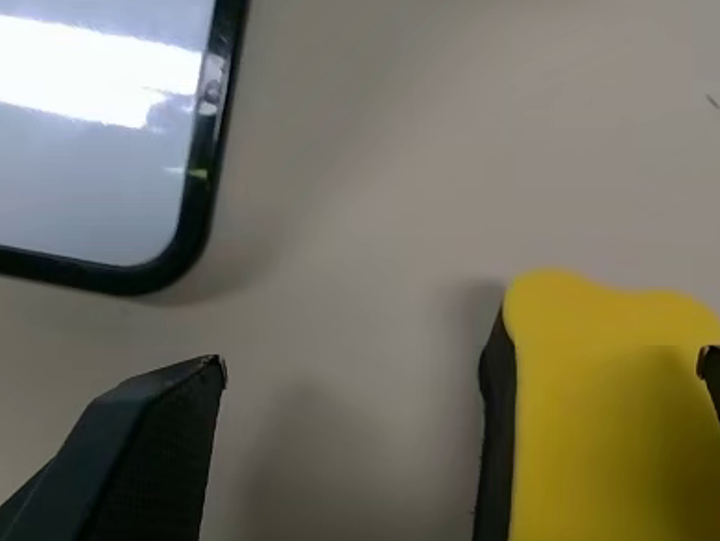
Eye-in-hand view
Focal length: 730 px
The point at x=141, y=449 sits 0.072 m from the camera.
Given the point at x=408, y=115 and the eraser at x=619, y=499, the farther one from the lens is the point at x=408, y=115.
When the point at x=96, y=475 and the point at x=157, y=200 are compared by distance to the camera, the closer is the point at x=96, y=475.
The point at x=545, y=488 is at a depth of 0.097 m.
